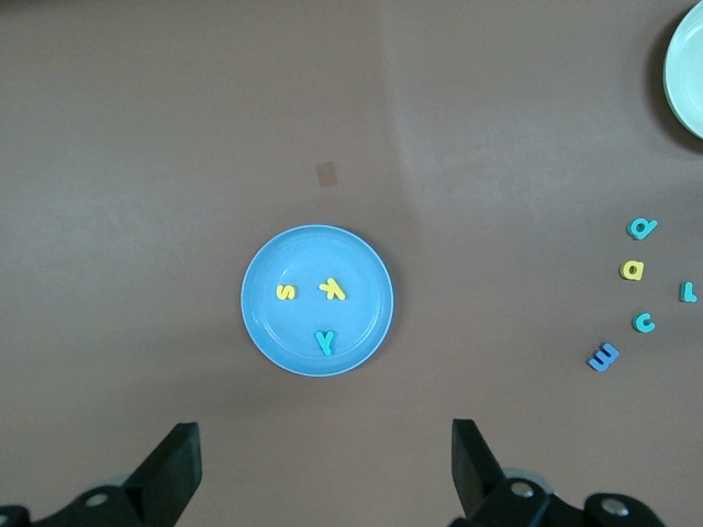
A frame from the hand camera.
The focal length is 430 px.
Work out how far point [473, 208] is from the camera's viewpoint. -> It's 558 millimetres away.
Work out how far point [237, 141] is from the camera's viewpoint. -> It's 562 millimetres away.
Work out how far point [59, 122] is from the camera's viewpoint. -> It's 568 millimetres away.
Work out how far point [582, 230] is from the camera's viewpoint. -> It's 555 millimetres away.
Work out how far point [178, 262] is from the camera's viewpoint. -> It's 576 millimetres away.
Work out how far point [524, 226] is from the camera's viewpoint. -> It's 557 millimetres away.
